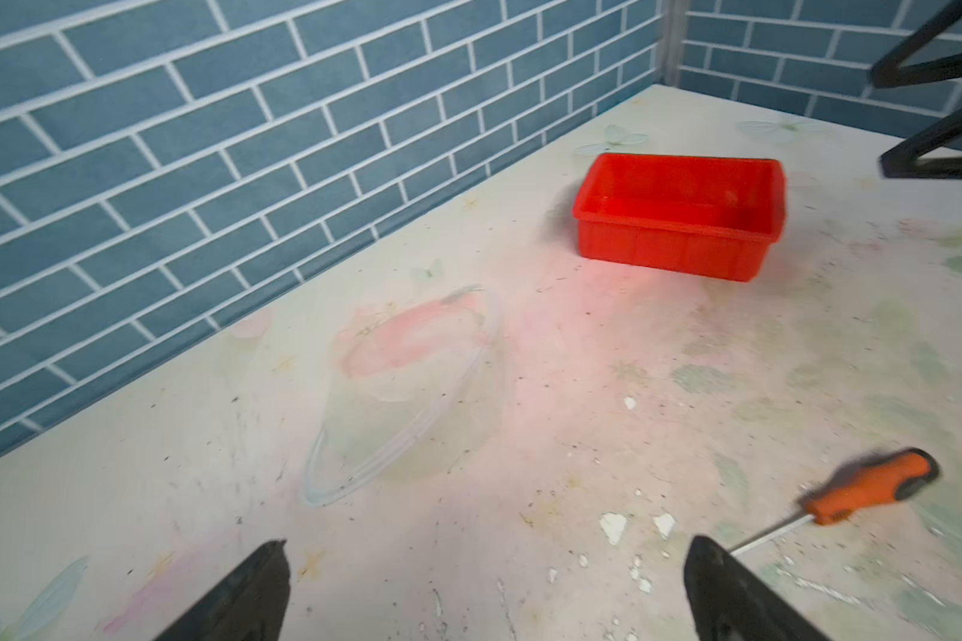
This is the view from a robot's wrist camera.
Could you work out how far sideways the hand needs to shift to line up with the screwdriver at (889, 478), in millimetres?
For the screwdriver at (889, 478): 268 mm to the right.
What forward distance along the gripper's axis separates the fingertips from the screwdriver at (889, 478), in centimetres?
Approximately 12.5 cm.
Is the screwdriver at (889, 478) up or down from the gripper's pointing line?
In gripper coordinates, pointing straight at the screwdriver at (889, 478) requires the gripper to move down.
